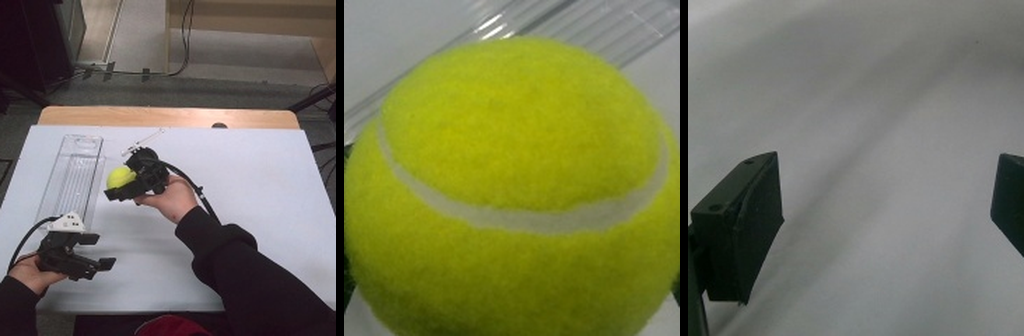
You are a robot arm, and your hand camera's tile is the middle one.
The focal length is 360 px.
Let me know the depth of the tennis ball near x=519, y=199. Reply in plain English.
It's roughly 0.054 meters from the lens.
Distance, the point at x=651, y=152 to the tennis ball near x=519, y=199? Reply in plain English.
Estimated: 0.027 meters.
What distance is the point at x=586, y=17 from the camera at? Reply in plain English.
Looks like 0.241 meters.
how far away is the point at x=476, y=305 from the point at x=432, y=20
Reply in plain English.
About 0.235 meters apart.
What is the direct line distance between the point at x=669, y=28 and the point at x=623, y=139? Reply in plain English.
approx 0.194 meters
